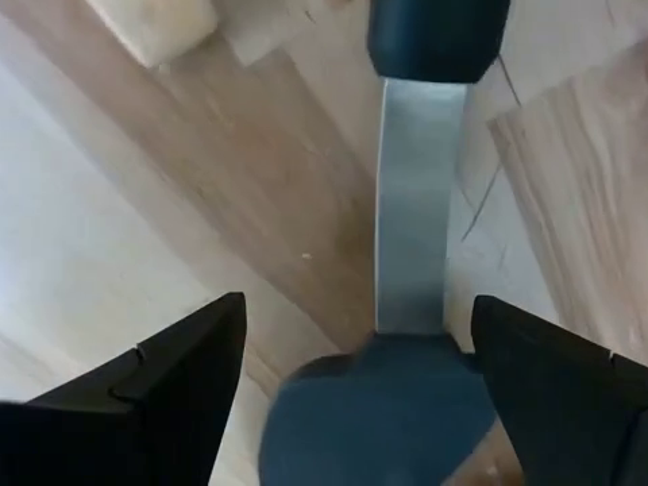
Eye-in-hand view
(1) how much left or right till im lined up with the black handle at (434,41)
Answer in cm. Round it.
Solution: 1 right
